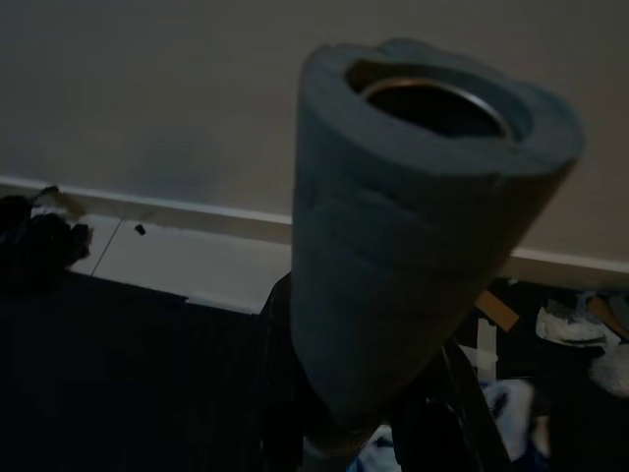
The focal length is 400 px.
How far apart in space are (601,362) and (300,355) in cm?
66.7

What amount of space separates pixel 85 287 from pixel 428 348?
33.64 inches

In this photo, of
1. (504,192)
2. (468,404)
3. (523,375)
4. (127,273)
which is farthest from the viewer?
(127,273)

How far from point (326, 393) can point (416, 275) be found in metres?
0.028

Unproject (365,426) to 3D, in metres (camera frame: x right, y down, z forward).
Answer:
(0.009, 0.036, 0.075)

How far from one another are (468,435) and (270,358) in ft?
0.107

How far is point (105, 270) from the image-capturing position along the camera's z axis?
78.4cm

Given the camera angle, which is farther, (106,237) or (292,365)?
(106,237)

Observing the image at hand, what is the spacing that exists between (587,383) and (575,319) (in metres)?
0.095

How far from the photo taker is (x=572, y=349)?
0.597 meters

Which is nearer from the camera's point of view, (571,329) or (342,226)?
(342,226)

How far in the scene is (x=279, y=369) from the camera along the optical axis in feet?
0.209

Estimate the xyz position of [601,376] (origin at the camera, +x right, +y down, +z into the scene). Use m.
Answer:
(0.402, 0.197, 0.559)

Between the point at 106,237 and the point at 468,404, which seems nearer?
the point at 468,404

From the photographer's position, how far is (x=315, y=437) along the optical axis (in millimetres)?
77

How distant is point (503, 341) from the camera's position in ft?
2.024

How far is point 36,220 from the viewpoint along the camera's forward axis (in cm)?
78.8

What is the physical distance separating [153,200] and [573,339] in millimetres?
753

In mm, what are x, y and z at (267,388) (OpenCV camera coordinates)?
(-8, 23, 61)

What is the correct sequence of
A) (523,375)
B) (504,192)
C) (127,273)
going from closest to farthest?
1. (504,192)
2. (523,375)
3. (127,273)

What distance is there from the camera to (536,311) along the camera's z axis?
0.633 meters

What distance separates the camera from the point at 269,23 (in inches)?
15.90

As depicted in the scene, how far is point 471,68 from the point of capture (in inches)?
2.45
